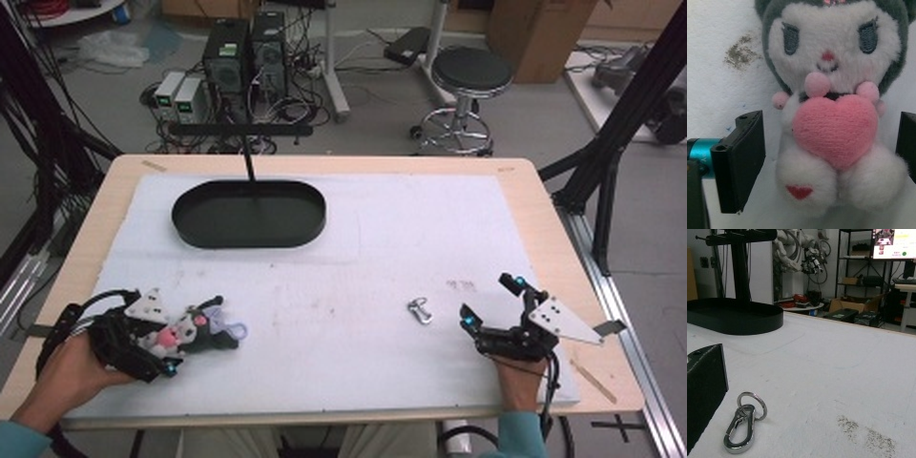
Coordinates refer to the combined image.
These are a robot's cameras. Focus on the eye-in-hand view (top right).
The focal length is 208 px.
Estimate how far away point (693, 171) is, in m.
0.06
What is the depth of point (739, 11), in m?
0.13
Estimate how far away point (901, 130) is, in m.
0.09
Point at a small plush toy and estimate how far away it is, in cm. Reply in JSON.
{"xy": [833, 115], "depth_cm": 6.9}
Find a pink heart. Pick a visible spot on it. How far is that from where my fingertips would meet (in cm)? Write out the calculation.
Where the fingertips would meet: pixel (830, 125), depth ≈ 11.2 cm
Pink heart: pixel (836, 129), depth ≈ 6.7 cm
Ahead = object depth − fingertip depth = 6.7 − 11.2 = -4.5 cm
Right of the fingertips ≈ -0.2 cm
Down from the fingertips ≈ -0.2 cm
Straight-line distance = √(ahead² + right² + down²) = √((-4.5)² + (-0.2)² + (-0.2)²) = 4.5 cm
